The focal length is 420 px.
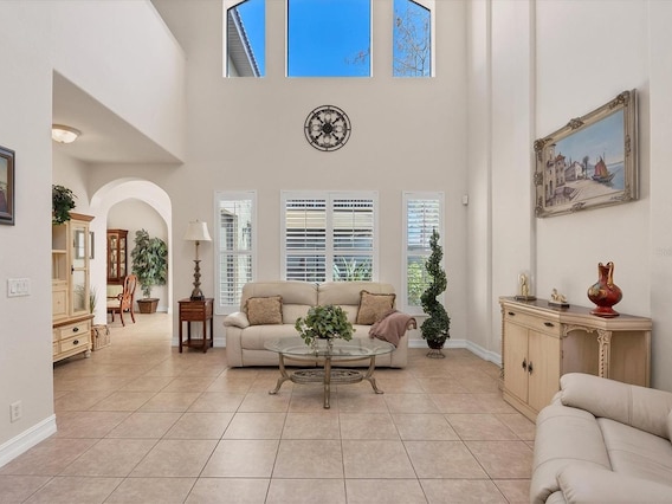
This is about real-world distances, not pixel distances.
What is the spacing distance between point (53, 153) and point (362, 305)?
4.50m

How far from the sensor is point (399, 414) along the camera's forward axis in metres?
3.56

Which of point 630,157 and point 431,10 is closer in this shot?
point 630,157

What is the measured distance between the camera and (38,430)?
2.91 meters

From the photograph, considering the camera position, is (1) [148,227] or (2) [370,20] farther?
(1) [148,227]

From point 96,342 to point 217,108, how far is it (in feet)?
12.6

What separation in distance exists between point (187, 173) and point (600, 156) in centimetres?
512

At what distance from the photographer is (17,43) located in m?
2.69

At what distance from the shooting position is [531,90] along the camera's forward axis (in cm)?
446

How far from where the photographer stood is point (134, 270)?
32.3 ft

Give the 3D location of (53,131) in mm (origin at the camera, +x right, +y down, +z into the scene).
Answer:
(-2997, -1274, 4300)

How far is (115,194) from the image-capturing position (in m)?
7.80

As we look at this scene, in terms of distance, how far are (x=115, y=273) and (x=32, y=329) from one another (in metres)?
7.57

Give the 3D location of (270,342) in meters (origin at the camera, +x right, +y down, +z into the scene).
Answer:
(-0.69, 0.94, 4.29)

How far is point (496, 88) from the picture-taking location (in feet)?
17.4

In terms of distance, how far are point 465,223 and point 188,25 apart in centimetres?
505

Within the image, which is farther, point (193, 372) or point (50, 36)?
point (193, 372)

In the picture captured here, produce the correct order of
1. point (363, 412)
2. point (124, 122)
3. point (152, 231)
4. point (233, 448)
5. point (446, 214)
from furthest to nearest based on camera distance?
1. point (152, 231)
2. point (446, 214)
3. point (124, 122)
4. point (363, 412)
5. point (233, 448)

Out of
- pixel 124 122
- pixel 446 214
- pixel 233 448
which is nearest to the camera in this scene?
pixel 233 448

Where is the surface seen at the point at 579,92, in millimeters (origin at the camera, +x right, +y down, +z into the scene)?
(2132, -1398, 3736)

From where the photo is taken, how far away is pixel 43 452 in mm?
2777

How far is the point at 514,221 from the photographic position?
485cm

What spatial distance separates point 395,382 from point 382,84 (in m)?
4.28
